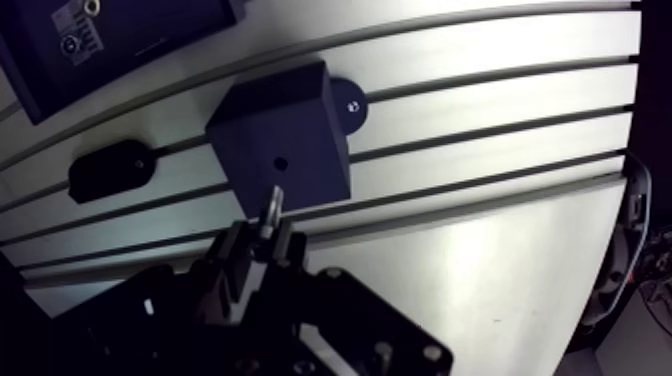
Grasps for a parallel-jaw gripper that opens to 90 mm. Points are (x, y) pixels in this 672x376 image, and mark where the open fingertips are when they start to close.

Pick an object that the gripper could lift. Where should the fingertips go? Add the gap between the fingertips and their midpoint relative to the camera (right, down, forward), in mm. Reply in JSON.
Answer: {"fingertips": [[68, 21], [84, 63]], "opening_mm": 39, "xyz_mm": [-202, -123, 234]}

